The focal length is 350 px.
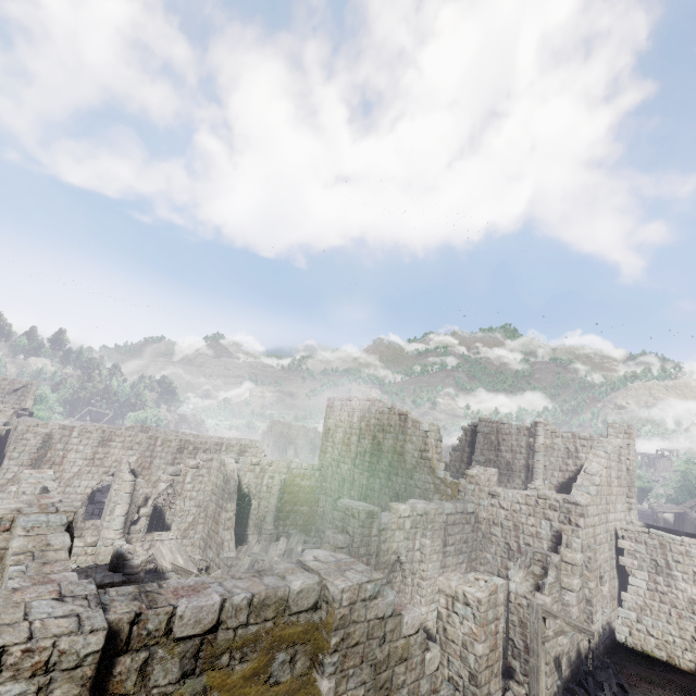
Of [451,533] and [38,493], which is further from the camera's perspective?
[451,533]

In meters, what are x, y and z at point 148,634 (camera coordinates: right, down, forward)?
(-2.55, 3.67, 4.45)

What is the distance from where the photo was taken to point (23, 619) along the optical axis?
385 cm

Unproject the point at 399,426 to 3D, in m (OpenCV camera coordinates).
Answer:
(3.82, 5.83, 25.73)

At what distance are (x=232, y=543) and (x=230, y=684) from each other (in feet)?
58.1

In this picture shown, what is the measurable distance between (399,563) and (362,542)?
336 cm

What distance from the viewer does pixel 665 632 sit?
1719 cm

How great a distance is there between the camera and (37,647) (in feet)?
11.8

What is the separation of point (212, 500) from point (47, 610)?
20.7 meters

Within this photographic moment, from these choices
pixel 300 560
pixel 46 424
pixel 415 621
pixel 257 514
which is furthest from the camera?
pixel 257 514

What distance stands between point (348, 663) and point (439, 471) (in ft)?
57.2

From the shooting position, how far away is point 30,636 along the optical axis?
361 cm

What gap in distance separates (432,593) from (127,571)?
13.6m

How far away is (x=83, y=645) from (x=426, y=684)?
7588mm

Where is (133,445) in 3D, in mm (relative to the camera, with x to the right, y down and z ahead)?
(-14880, 6743, 24109)

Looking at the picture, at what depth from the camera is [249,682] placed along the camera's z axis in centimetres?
519

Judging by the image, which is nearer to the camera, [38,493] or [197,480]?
[38,493]

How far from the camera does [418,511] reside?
15977 millimetres

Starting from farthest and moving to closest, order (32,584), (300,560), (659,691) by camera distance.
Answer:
(659,691)
(300,560)
(32,584)

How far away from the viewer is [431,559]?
15.8m

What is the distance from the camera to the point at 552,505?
1733 centimetres

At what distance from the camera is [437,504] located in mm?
17688
